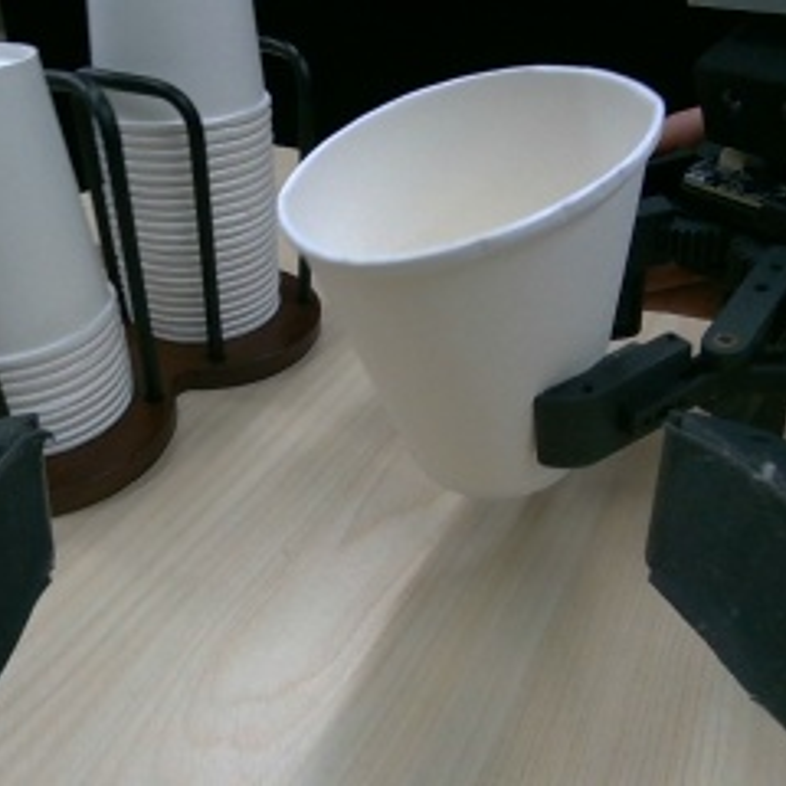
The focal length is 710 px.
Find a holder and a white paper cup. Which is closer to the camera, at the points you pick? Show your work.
Holder: at (90, 469), depth ~ 25.9 cm
White paper cup: at (456, 207), depth ~ 18.9 cm
Compare the depths: 18.9 < 25.9
Closer: white paper cup
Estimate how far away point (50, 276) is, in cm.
23.6
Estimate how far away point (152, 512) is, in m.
0.256
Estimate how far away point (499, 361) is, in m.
0.157
